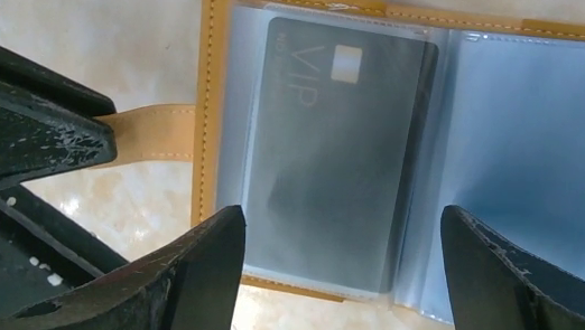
**Question:** Depth of the surface at (x=400, y=25) from the viewer? Give it in centimetres.
**Answer:** about 14.7 centimeters

**Question:** In the actual world, the surface at (x=243, y=321) is how far from the surface at (x=400, y=25)? Give it in centimetres.
**Answer:** about 14.4 centimeters

**Question:** Depth reading at the surface at (x=243, y=321)? Give it in centimetres.
**Answer:** about 21.9 centimeters

**Question:** Estimate the true distance between the surface at (x=245, y=310) and the surface at (x=19, y=91). Give it in centimetres.
**Answer:** about 12.5 centimeters

**Question:** So how far away from us is the surface at (x=19, y=91) in this picture? Give it in centimetres.
**Answer:** about 14.3 centimeters

**Question:** Can you see whether the surface at (x=245, y=310) or the surface at (x=27, y=282) is farther from the camera?
**Answer:** the surface at (x=27, y=282)

**Question:** What's the z-distance of the surface at (x=277, y=165) from the camera? Give it in centimetres.
**Answer:** about 16.1 centimeters

